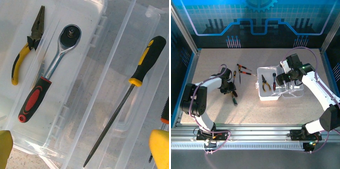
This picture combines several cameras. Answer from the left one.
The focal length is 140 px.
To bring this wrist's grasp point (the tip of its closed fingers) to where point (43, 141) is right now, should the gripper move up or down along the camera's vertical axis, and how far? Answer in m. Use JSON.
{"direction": "down", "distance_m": 0.076}

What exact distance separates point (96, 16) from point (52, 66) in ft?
0.523

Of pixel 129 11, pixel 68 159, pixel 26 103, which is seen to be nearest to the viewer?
pixel 129 11

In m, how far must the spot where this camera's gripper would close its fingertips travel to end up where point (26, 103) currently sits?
0.113

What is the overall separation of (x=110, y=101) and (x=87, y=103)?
45 mm

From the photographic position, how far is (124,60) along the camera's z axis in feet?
0.923

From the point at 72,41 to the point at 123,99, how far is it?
0.331ft

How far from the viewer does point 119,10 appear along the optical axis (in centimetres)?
28.5

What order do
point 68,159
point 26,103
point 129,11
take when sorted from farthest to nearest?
point 68,159 > point 26,103 > point 129,11

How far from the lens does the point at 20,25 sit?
265 mm

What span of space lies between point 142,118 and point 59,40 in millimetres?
219

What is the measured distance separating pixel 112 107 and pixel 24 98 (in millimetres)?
174

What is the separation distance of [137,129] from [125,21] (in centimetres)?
21.3

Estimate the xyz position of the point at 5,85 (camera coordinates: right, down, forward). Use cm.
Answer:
(-15.5, 0.1, 26.2)

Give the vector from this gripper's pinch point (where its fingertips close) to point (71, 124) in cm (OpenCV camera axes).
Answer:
(-2.3, 4.3, 17.8)

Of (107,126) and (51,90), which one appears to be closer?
(107,126)

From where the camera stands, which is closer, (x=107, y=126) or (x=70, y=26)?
(x=107, y=126)

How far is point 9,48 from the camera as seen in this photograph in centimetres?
26.1

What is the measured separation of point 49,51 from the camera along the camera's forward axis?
269 millimetres

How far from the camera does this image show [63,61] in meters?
0.272

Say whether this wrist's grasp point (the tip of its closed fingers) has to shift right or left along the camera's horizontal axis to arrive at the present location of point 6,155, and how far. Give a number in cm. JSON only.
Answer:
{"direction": "left", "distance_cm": 4.8}

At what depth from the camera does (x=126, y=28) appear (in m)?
0.284

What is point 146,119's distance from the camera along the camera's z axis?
282 mm

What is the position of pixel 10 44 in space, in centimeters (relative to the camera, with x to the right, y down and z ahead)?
(-14.3, -7.7, 26.0)

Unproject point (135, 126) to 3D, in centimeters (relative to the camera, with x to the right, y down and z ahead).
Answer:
(10.3, 8.5, 27.9)

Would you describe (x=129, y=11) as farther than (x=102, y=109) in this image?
No

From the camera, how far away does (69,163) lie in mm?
266
